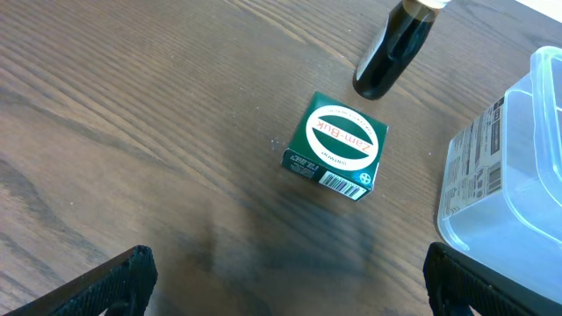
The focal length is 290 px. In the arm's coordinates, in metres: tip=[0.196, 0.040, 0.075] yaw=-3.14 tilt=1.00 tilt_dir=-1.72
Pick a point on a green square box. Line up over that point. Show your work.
Green square box: pixel (335, 150)
Spot straight below the gripper: (246, 287)
Gap right in the picture ≈ 0.053 m
Gap up in the picture ≈ 0.088 m
Picture right, in the arm's axes = (cos(yaw), sin(yaw)) = (cos(-3.14), sin(-3.14)) = (-1.000, -0.002)
Picture up, in the arm's axes = (-sin(yaw), cos(yaw)) = (0.002, -1.000)
Move = gap right × picture right + gap up × picture up = 0.053 × (-1.000, -0.002) + 0.088 × (0.002, -1.000) = (-0.053, -0.088) m
New position = tip + move = (0.196, 0.040) + (-0.053, -0.088) = (0.143, -0.048) m
Distance to move = √((-0.053)² + (-0.088)²) = 0.103 m
Lined up before the move (within 0.02 m)? 0.103 ≥ 0.02, so no
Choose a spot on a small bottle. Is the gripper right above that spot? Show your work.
Small bottle: pixel (399, 40)
Spot straight below the gripper: (246, 287)
Gap right in the picture ≈ 0.095 m
Gap up in the picture ≈ 0.169 m
Picture right, in the arm's axes = (cos(yaw), sin(yaw)) = (cos(-3.14), sin(-3.14)) = (-1.000, -0.002)
Picture up, in the arm's axes = (-sin(yaw), cos(yaw)) = (0.002, -1.000)
Move = gap right × picture right + gap up × picture up = 0.095 × (-1.000, -0.002) + 0.169 × (0.002, -1.000) = (-0.095, -0.169) m
New position = tip + move = (0.196, 0.040) + (-0.095, -0.169) = (0.101, -0.129) m
Distance to move = √((-0.095)² + (-0.169)²) = 0.194 m
Lined up (within 0.02 m)? 0.194 ≥ 0.02, so no
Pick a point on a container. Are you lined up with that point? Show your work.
Container: pixel (500, 203)
Spot straight below the gripper: (246, 287)
Gap right in the picture ≈ 0.130 m
Gap up in the picture ≈ 0.040 m
Picture right, in the arm's axes = (cos(yaw), sin(yaw)) = (cos(-3.14), sin(-3.14)) = (-1.000, -0.002)
Picture up, in the arm's axes = (-sin(yaw), cos(yaw)) = (0.002, -1.000)
Move = gap right × picture right + gap up × picture up = 0.130 × (-1.000, -0.002) + 0.040 × (0.002, -1.000) = (-0.130, -0.040) m
New position = tip + move = (0.196, 0.040) + (-0.130, -0.040) = (0.066, 0.000) m
Distance to move = √((-0.130)² + (-0.040)²) = 0.136 m
Lined up (within 0.02 m)? 0.136 ≥ 0.02, so no
